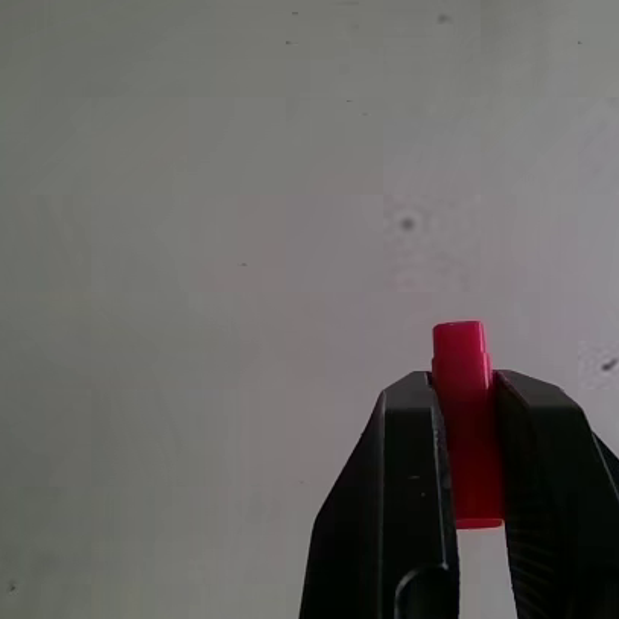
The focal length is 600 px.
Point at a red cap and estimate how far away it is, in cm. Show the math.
Position in the image: (463, 364)
Endpoints: (457, 323), (476, 528)
Size in pixels = sqrt((476 - 457)**2 + (528 - 323)**2) = 206 px
Physical size ~ 3.3 cm
Depth = focal length * physical size / size in pixels = 600 * 3.3 / 206 = 9.6 cm
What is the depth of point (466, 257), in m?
0.185
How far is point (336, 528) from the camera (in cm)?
6.5
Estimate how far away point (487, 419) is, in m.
0.090
